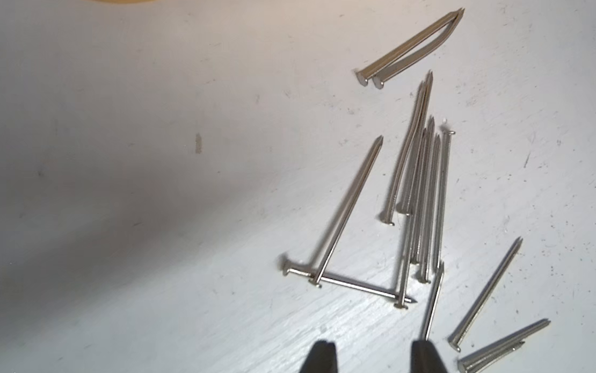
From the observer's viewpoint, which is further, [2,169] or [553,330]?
[553,330]

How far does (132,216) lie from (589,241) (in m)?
0.274

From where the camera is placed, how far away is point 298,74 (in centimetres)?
17.0

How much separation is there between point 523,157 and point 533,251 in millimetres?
57

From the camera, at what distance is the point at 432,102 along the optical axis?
0.612ft

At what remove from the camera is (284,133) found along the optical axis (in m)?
0.170

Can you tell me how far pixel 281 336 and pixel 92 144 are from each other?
106 mm

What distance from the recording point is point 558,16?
0.675 ft

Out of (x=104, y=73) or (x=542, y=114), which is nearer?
(x=104, y=73)

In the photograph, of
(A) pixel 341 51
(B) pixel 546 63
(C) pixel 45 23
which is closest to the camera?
(C) pixel 45 23

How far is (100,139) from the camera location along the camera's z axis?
0.155m

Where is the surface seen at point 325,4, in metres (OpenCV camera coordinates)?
(0.013, -0.083, 0.170)

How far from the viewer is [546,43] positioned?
0.670 ft

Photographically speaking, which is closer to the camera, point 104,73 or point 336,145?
point 104,73

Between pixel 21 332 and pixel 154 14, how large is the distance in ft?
0.383

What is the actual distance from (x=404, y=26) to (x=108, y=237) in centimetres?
16.0

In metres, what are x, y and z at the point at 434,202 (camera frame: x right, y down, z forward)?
(0.074, 0.008, 0.186)

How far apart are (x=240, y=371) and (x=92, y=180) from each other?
3.66 inches

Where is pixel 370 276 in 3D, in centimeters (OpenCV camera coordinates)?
(3.8, 4.2, 18.3)

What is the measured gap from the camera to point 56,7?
0.149m

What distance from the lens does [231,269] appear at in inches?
6.63

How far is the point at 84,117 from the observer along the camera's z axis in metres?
0.154

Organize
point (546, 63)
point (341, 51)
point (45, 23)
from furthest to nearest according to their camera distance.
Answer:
point (546, 63)
point (341, 51)
point (45, 23)
